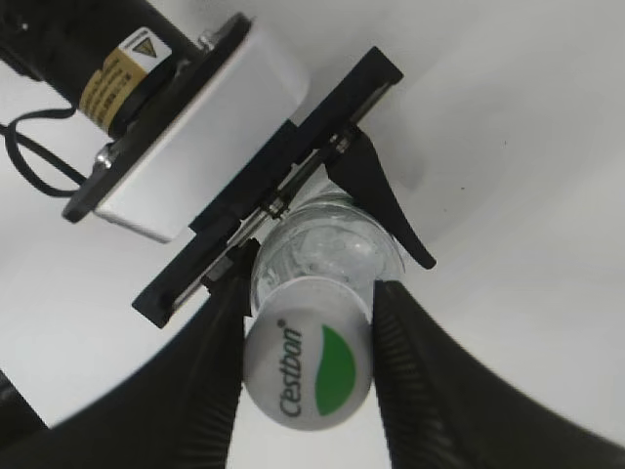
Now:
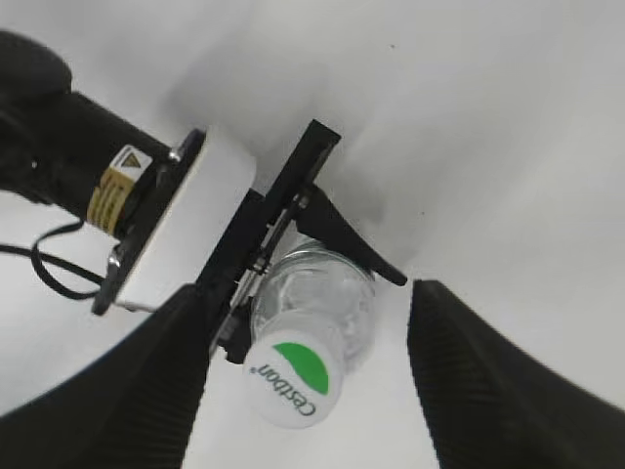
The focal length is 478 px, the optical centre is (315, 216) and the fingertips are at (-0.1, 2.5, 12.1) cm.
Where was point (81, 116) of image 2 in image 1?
out of view
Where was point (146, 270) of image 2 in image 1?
[142, 181]
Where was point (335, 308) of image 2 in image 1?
[355, 280]
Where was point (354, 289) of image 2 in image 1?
[381, 261]
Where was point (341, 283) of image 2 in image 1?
[367, 251]
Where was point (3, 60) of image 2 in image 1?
out of view
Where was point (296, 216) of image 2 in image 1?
[330, 161]
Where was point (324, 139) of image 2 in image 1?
[382, 74]
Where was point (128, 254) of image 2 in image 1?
[122, 157]
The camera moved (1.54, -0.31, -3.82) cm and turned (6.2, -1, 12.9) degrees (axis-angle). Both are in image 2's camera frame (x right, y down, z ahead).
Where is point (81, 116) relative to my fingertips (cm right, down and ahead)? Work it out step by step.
Same point in image 1: out of view, so can't triangulate
Estimated depth ≈ 22.6 cm
Right of the camera ≈ -10.9 cm
Down from the camera ≈ -4.6 cm
From the fingertips = (right, down, depth) − fingertips = (-10.9, -4.6, 22.6) − (-0.1, 2.5, 12.1) = (-10.8, -7.1, 10.5) cm
Between the fingers? no
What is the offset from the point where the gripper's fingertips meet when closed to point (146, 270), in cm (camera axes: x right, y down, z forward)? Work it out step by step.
Same point in image 1: (142, 181)
Lens distortion: small
Without the rotation = (142, 181) rotated by (-6.2, 1, -12.9) degrees = (153, 271)
Shift in x = 153 − 146 = 7 px, too small to triangulate
Estimated depth ≈ 16.9 cm
Right of the camera = (x − centre x) × depth / focal length = (146 − 315) × 16.9 / 478 = -6.0 cm
Down from the camera = (y − centre y) × depth / focal length = (270 − 216) × 16.9 / 478 = 1.9 cm
From the fingertips = (right, down, depth) − fingertips = (-6.0, 1.9, 16.9) − (-0.1, 2.5, 12.1) = (-5.9, -0.6, 4.8) cm
Between the fingers? no
